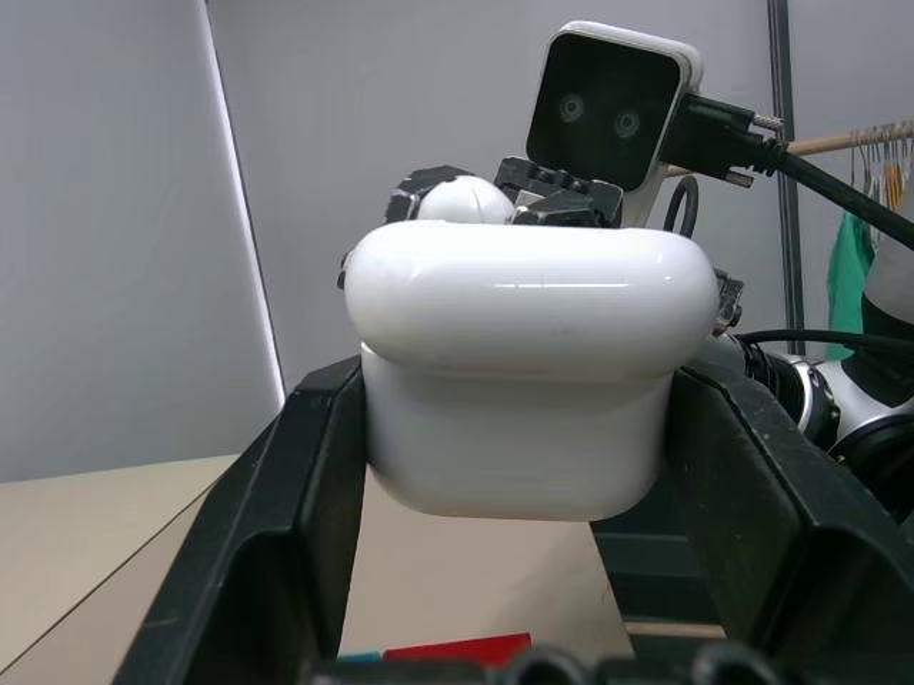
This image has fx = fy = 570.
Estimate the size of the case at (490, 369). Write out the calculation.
Real span ≈ 4.7 cm
Opposite edges: (362, 364), (671, 378)
Apparent span = √((671 − 362)² + (378 − 364)²) = 309 px
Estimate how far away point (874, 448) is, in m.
0.258
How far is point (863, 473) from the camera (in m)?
0.261
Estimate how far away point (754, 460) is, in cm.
6.6
